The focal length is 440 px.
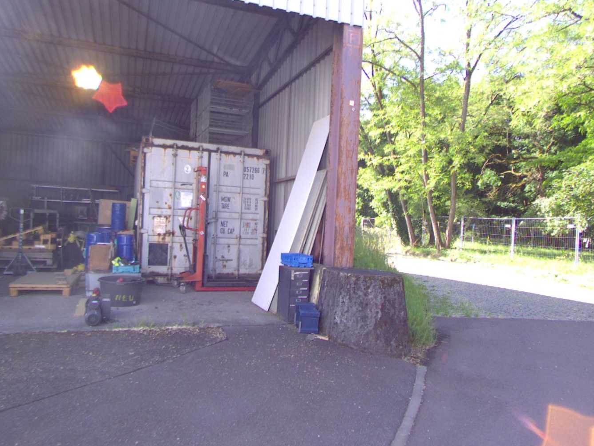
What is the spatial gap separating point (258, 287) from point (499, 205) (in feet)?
152

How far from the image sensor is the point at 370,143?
27049 millimetres

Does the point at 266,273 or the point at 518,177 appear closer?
the point at 266,273

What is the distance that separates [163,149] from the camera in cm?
794

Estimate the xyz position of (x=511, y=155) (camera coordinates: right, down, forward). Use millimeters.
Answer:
(21565, -6529, 45618)

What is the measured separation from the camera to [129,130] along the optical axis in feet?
56.7

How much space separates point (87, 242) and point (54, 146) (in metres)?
12.4

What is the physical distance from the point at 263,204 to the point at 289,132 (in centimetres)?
143

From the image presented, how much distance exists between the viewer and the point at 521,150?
44123 millimetres

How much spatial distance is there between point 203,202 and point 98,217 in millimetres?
3352

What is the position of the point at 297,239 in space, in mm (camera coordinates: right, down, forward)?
(4, 230, 6303)

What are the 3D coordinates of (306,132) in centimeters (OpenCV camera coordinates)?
(16, -151, 770)

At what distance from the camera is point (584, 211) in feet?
48.1

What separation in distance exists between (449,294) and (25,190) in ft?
52.4

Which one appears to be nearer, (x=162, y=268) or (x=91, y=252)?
(x=91, y=252)

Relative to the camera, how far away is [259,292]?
684 centimetres

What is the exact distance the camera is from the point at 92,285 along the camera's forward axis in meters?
6.53

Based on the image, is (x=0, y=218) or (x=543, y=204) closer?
(x=0, y=218)

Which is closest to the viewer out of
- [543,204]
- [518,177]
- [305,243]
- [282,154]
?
[305,243]

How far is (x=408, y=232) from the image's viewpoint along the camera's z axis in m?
26.8

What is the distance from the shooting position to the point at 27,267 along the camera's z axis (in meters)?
8.25

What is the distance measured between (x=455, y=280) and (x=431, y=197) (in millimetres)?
11262

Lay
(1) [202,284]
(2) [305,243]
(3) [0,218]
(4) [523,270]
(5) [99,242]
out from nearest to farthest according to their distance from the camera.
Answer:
(2) [305,243], (1) [202,284], (5) [99,242], (3) [0,218], (4) [523,270]
